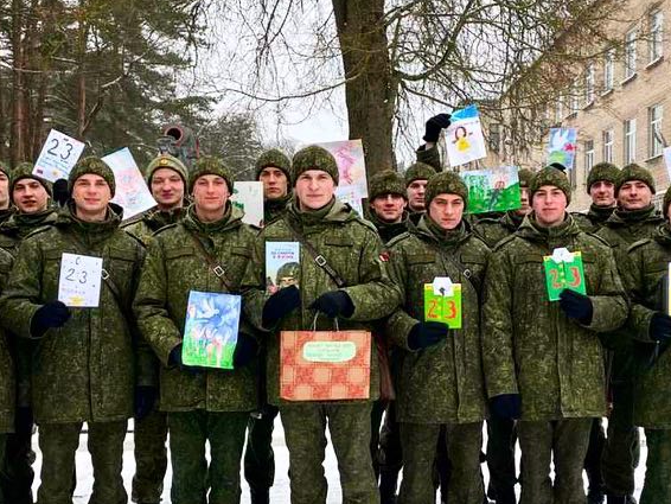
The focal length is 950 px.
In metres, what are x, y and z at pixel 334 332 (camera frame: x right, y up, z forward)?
(0.00, -0.41, 4.74)

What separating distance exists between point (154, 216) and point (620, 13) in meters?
8.36

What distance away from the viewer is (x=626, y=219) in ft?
18.7

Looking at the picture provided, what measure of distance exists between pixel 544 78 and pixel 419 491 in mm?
6886

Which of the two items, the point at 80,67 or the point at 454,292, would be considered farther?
the point at 80,67

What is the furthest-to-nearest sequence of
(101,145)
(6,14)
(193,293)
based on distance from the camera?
(101,145), (6,14), (193,293)

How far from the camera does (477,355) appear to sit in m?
5.03

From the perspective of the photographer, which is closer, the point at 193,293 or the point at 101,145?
the point at 193,293

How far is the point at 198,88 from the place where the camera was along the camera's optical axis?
1230 centimetres

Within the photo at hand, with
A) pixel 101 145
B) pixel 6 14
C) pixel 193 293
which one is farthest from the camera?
pixel 101 145

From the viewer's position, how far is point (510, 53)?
10929 millimetres

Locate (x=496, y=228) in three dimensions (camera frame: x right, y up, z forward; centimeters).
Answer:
(104, 15, 607)

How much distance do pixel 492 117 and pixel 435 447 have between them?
676cm

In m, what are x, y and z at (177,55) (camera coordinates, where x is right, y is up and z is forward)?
(-2.33, 2.91, 14.35)

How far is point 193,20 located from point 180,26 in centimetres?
17

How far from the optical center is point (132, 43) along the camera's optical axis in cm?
1648

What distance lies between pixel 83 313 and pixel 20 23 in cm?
1611

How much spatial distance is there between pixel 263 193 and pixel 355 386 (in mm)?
1804

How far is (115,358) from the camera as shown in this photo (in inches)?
197

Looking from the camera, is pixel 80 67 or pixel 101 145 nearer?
pixel 80 67

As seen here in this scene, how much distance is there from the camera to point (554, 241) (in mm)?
5046

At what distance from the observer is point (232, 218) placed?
5.11 metres

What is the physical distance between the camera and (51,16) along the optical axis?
12023mm
